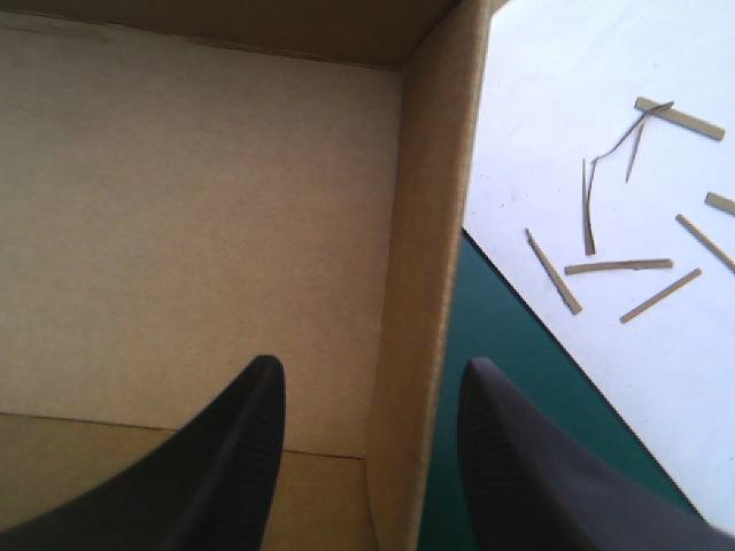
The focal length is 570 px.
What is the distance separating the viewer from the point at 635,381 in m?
0.282

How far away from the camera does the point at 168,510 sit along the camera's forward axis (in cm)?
6.6

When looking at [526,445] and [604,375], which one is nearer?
[526,445]

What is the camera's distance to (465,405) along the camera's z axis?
0.114 metres

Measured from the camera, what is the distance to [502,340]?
27.8 cm

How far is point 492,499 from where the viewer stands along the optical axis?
97 mm

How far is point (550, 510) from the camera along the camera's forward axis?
0.227ft

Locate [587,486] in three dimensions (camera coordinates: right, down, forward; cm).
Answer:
(2.9, 3.1, 7.5)

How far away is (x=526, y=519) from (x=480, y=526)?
2.8 centimetres

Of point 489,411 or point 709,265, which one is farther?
point 709,265

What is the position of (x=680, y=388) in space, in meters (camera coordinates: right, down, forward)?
(0.155, 0.069, 0.283)

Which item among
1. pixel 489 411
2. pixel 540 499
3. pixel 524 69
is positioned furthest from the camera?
pixel 524 69

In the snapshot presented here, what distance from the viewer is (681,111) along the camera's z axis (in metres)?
0.278

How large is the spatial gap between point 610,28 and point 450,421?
206mm

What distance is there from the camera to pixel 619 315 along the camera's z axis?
0.280m

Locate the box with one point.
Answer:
[173, 207]

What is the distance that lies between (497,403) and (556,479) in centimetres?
2.2

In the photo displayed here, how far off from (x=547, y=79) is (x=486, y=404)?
217 millimetres
